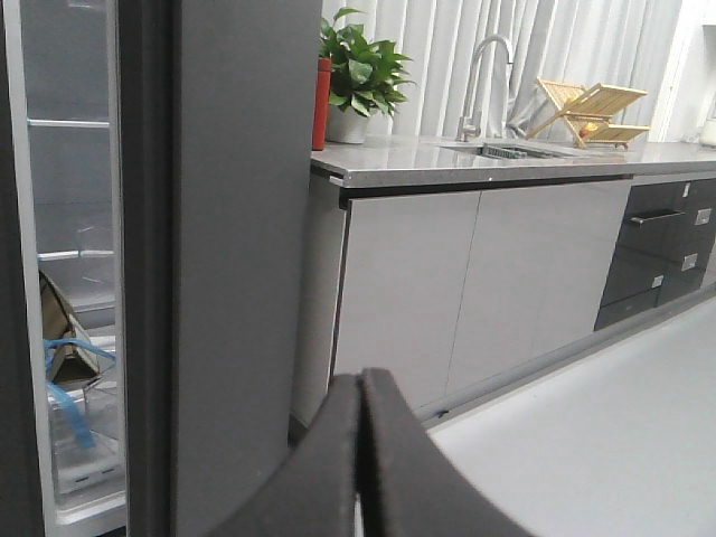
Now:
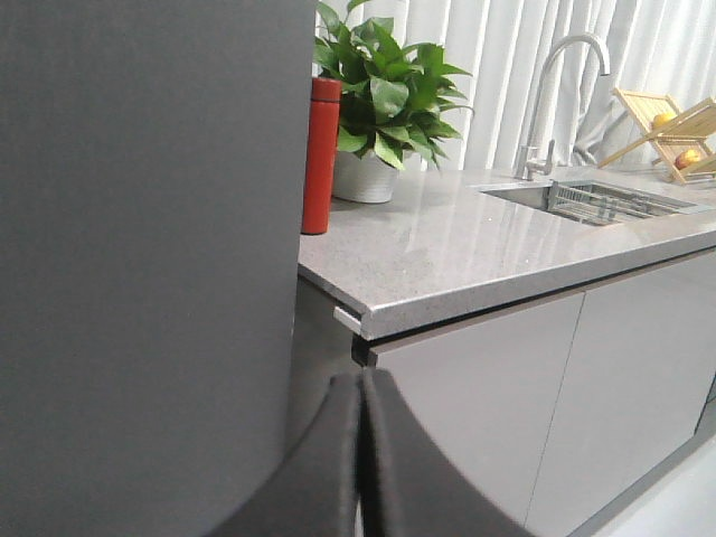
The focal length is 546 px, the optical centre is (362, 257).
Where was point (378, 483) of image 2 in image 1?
on the gripper
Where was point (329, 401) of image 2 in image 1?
on the gripper
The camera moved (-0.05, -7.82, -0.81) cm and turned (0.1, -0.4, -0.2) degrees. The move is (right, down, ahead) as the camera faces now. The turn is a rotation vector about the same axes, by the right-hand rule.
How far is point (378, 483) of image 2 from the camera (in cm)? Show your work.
In image 1: it moves with the camera, so can't triangulate
Estimated depth ≈ 7.6 cm
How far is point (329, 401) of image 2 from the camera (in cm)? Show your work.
In image 1: it moves with the camera, so can't triangulate
Estimated depth ≈ 9.8 cm
